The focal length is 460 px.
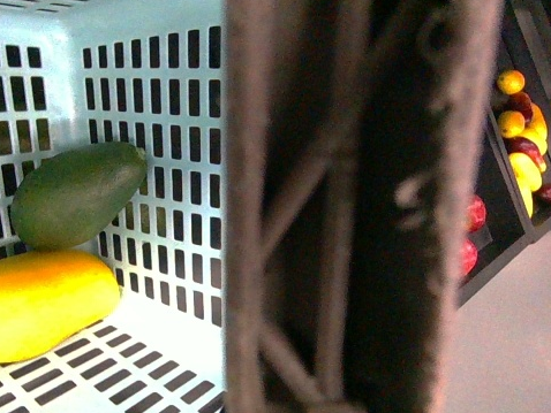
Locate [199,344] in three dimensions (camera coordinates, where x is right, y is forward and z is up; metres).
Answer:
(-0.048, 0.287, -0.088)

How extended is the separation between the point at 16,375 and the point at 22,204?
4.01 inches

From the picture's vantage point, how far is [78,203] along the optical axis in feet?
0.878

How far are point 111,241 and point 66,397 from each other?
112 mm

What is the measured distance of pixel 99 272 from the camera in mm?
301

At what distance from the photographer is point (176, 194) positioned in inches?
10.90

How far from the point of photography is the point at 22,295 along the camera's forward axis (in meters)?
0.253

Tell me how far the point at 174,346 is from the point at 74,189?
11.6cm

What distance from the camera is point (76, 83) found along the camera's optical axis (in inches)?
11.86

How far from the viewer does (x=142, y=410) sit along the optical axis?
0.792 feet

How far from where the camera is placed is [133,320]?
0.311 metres

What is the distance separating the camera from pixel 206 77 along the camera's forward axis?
247 mm

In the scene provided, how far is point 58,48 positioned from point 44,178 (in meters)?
0.090

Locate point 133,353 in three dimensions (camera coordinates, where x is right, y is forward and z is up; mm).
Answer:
(-91, 284, -94)
